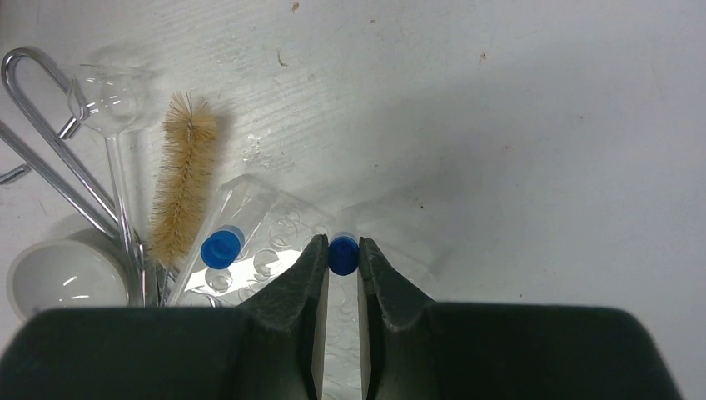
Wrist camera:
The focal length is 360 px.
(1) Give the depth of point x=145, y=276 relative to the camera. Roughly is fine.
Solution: I'd estimate 22 centimeters.
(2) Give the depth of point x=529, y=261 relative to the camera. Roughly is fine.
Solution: I'd estimate 23 centimeters.
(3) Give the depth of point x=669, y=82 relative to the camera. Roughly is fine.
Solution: I'd estimate 20 centimeters.
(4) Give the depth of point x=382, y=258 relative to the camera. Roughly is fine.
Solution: I'd estimate 12 centimeters.
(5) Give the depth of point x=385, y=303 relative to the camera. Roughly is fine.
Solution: I'd estimate 8 centimeters.
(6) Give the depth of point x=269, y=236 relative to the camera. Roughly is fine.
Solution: I'd estimate 22 centimeters.
